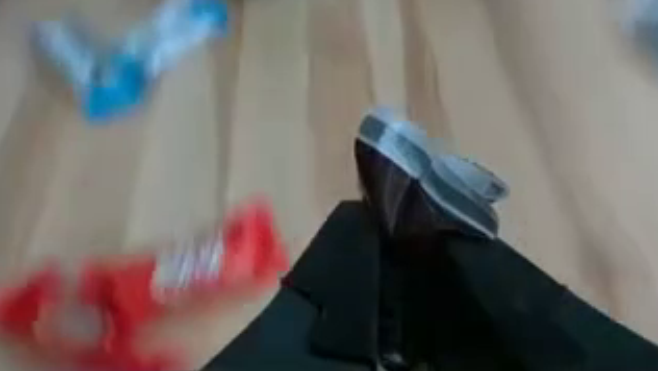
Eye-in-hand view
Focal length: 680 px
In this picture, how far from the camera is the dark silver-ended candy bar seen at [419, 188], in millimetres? 96
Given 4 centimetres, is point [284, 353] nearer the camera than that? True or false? False.
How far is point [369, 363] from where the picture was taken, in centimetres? 6.3
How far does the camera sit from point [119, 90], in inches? 15.6
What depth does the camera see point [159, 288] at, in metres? 0.296
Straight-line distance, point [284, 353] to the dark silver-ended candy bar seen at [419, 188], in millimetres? 40
